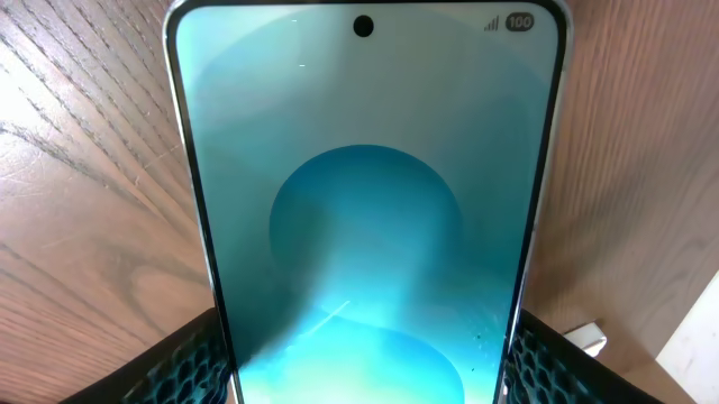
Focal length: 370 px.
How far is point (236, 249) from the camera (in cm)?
8.0
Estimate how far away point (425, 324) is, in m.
0.085
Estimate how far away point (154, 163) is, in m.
0.180
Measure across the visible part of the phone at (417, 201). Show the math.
Real size ≈ 7.0 cm
Endpoints: (197, 201), (538, 201)
Apparent size = 538 − 197 = 341 px
